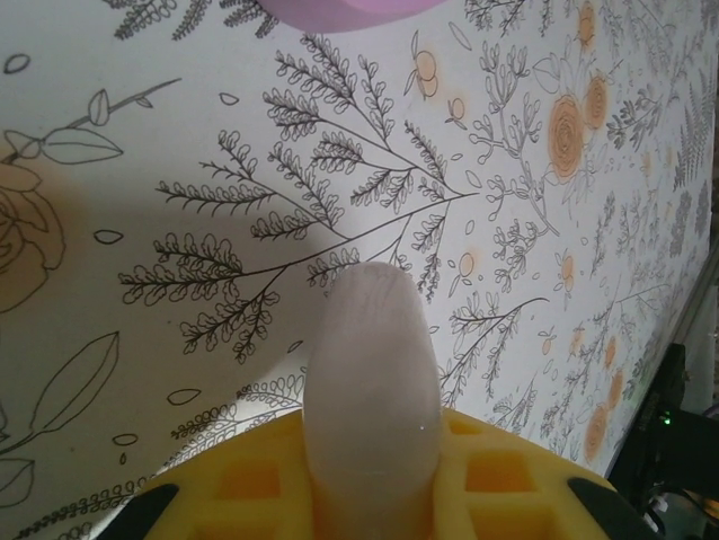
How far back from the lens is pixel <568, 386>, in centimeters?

24.9cm

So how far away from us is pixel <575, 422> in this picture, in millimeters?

263mm

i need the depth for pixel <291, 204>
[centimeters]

10.8cm

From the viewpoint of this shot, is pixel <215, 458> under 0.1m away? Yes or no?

yes

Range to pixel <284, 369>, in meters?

0.112m

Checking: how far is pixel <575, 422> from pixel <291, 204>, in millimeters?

240mm

